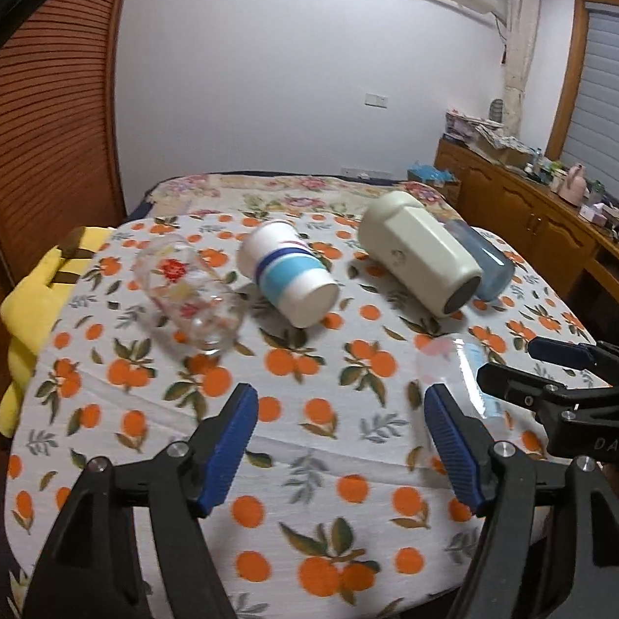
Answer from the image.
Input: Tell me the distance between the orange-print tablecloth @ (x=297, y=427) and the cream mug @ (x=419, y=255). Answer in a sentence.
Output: The orange-print tablecloth @ (x=297, y=427) and the cream mug @ (x=419, y=255) are 19.2 centimeters apart.
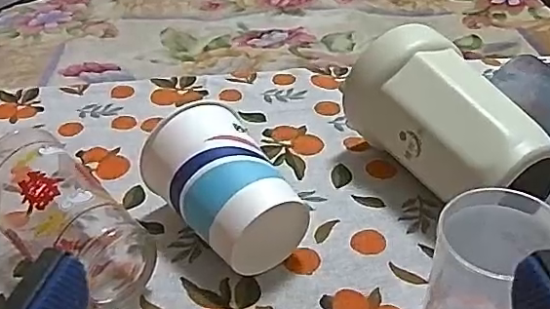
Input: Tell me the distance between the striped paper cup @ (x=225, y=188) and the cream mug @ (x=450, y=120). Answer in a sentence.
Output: The striped paper cup @ (x=225, y=188) and the cream mug @ (x=450, y=120) are 13.4 centimeters apart.
